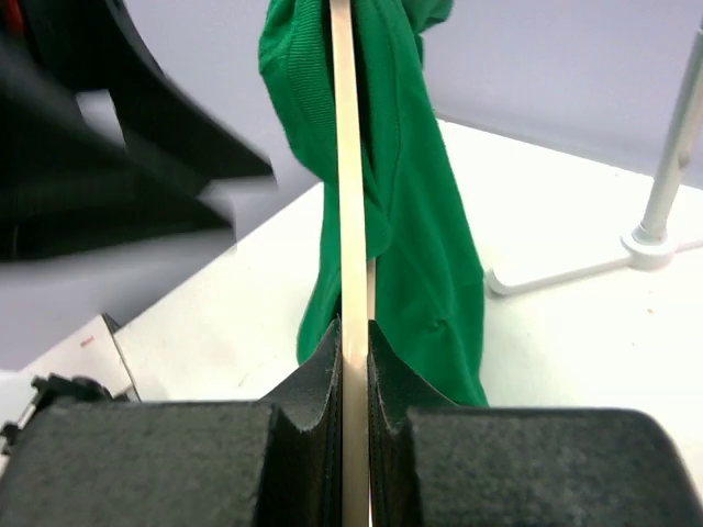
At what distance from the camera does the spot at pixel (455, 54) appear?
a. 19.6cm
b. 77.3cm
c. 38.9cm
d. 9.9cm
b
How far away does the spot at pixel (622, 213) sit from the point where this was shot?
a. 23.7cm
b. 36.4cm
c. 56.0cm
c
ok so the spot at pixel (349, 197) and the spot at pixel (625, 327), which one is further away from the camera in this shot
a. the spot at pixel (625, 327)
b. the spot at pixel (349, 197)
a
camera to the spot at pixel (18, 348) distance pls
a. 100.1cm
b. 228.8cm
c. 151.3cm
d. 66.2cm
d
